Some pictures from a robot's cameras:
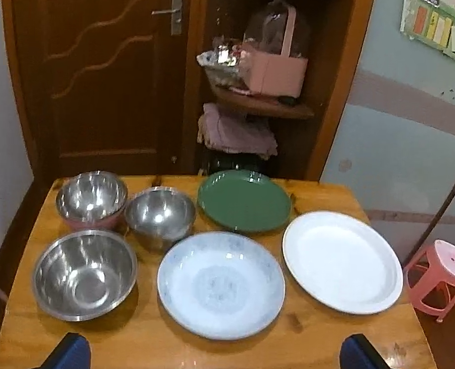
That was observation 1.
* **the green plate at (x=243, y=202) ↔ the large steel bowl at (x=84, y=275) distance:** 13 inches
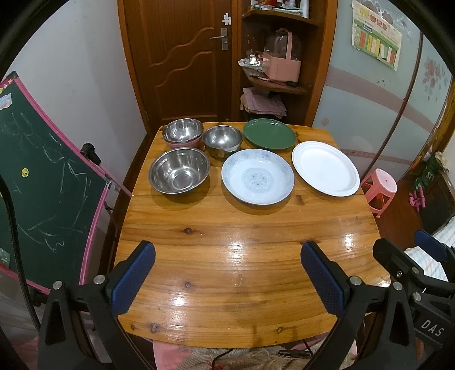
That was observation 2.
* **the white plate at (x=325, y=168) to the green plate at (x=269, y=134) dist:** 8 inches
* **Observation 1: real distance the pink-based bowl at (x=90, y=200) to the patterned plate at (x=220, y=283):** 10 inches
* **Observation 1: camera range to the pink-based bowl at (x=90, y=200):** 19 inches
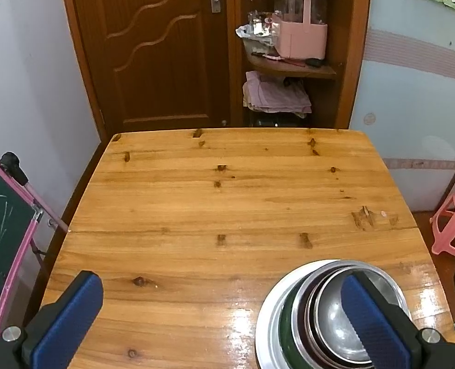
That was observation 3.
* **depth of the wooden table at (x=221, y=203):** 20 inches
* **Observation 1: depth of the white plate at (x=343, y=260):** 20 inches
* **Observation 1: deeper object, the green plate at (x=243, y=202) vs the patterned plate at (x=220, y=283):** The green plate
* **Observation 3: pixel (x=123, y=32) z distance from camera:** 51 inches
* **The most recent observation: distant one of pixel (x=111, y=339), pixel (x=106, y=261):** Pixel (x=106, y=261)
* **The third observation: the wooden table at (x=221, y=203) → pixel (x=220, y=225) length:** 2 inches
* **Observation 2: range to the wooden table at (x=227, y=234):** 14 inches
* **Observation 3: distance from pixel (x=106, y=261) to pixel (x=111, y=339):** 5 inches
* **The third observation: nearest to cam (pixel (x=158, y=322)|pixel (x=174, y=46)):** Pixel (x=158, y=322)
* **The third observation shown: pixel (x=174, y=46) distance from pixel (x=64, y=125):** 28 inches
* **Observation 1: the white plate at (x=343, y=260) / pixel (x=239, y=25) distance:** 45 inches
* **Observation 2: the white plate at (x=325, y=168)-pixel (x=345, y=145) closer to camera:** The white plate at (x=325, y=168)
